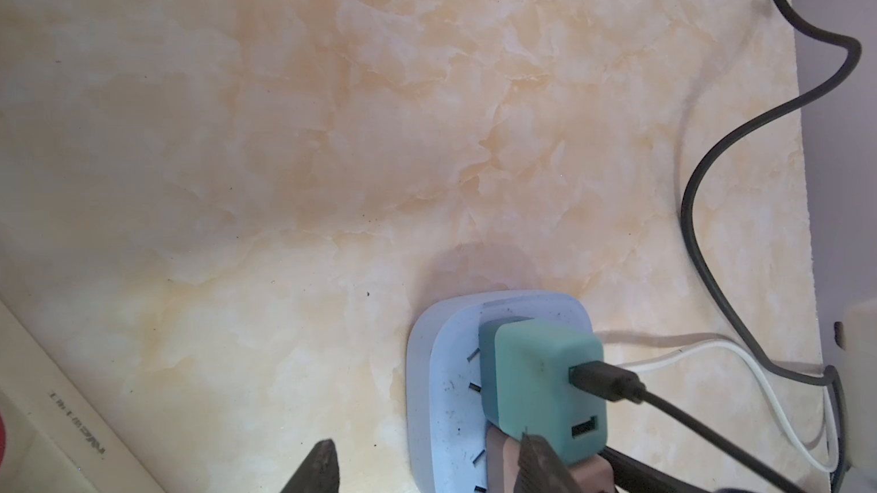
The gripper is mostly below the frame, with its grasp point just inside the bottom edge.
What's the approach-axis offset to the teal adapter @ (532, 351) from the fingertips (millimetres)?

Around 51 millimetres

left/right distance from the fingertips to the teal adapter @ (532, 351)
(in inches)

Right: 1.6 inches

